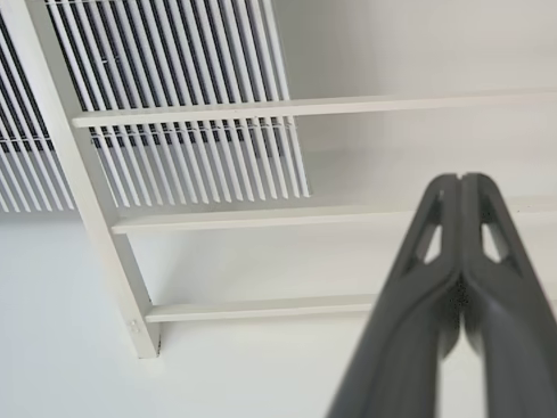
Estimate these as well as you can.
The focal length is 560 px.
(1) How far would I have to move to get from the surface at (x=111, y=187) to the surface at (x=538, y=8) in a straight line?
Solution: 82.0 cm
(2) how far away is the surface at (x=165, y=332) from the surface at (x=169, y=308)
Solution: 6.4 cm
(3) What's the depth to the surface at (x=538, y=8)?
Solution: 90.4 cm
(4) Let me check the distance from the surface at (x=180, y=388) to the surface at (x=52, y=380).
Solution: 25.2 cm
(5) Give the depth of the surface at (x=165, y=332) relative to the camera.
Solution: 119.6 cm
